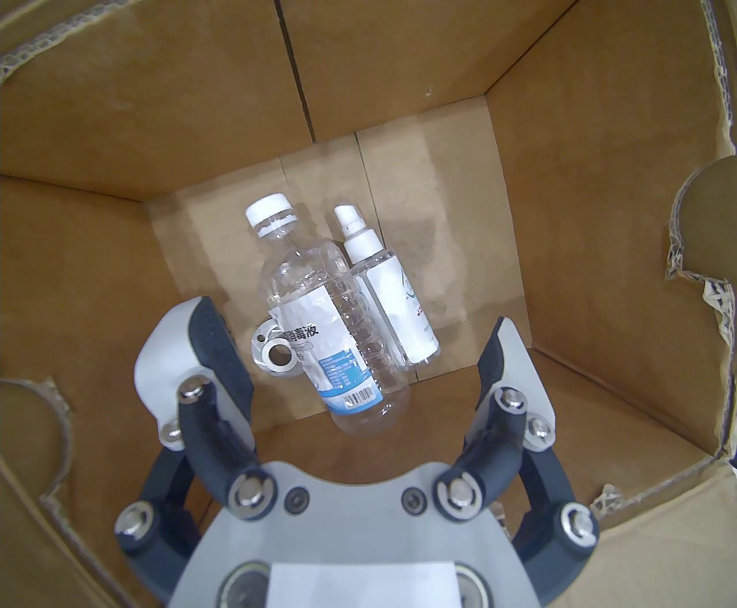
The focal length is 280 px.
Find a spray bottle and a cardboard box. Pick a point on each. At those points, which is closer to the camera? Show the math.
Spray bottle: at (397, 300), depth ≈ 20.6 cm
Cardboard box: at (576, 231), depth ≈ 16.8 cm
Compare the depths: 16.8 < 20.6
Closer to the camera: cardboard box
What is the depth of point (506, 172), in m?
0.220
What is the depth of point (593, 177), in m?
0.144
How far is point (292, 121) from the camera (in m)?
0.172
